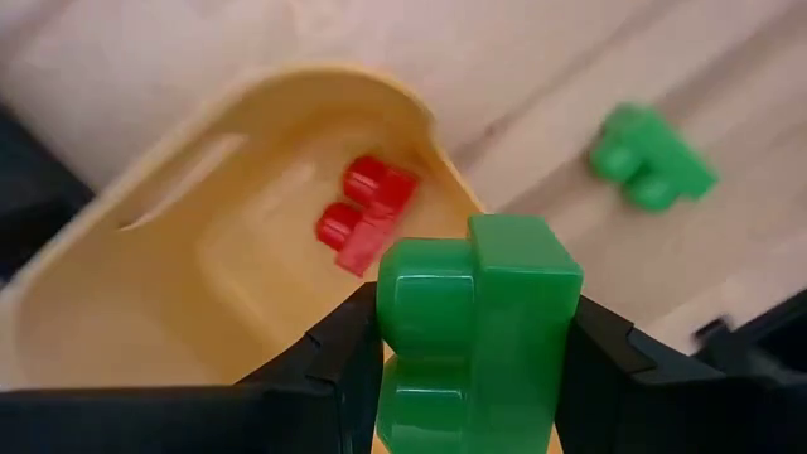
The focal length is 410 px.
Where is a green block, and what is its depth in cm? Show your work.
Location: (481, 291)
Edge pixels: (382, 334), (565, 334)
Span in pixels = 565 - 382 = 183 px
Actual span ≈ 3.6 cm
Distance from the camera = focal length × actual span / span in pixels = 410 × 3.6 / 183 = 8.1 cm
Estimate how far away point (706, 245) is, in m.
0.276
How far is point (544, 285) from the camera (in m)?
0.076
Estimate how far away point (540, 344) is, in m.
0.080
